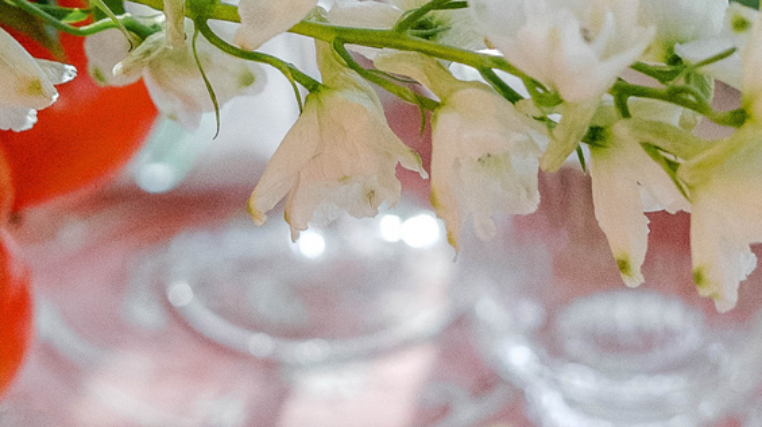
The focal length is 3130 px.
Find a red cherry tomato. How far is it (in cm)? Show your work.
Position in the image: (74, 132)
Opposite edges: (14, 206), (136, 84)
Span in pixels = sqrt((136 - 14)**2 + (206 - 84)**2) = 173 px
True span ~ 3.8 cm
Distance from the camera = focal length * true span / span in pixels = 3130 * 3.8 / 173 = 68.8 cm
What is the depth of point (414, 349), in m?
0.883
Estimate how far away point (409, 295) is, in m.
0.909
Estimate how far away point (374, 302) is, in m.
0.906
